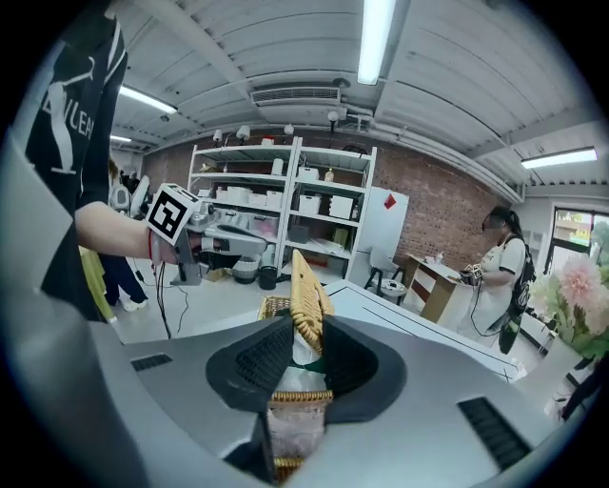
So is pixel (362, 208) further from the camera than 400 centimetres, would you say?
No.
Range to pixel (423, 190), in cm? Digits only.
202.0
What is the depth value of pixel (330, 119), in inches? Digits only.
61.8
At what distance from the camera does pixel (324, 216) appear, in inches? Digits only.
70.6
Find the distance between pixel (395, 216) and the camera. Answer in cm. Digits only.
165.9
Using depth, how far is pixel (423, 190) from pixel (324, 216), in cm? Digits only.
194.3
